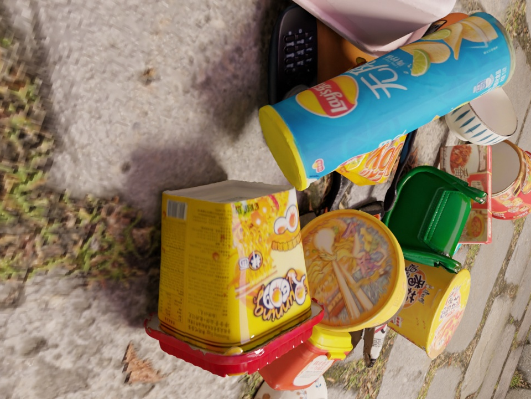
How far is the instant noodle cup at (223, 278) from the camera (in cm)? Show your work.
Edges: (233, 179), (233, 375)
Physical span ≈ 15.3 cm
Span in the image = 375 - 179 = 196 px
Focal length ≈ 510 px
Depth = focal length · physical span / span in the image = 510 · 15.3 / 196 = 39.8 cm
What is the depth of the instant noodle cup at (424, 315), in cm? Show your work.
Edges: (459, 270), (435, 358)
Physical span ≈ 13.6 cm
Span in the image = √((459 - 435)² + (358 - 270)²) = 91 px
Depth = focal length · physical span / span in the image = 510 · 13.6 / 91 = 76.2 cm
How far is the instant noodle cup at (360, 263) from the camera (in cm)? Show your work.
Edges: (354, 209), (354, 331)
Physical span ≈ 12.9 cm
Span in the image = 331 - 209 = 122 px
Depth = focal length · physical span / span in the image = 510 · 12.9 / 122 = 53.9 cm
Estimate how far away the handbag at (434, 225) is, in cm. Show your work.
Edges: (446, 172), (414, 261)
Physical span ≈ 13.1 cm
Span in the image = √((446 - 414)² + (261 - 172)²) = 95 px
Depth = focal length · physical span / span in the image = 510 · 13.1 / 95 = 70.3 cm
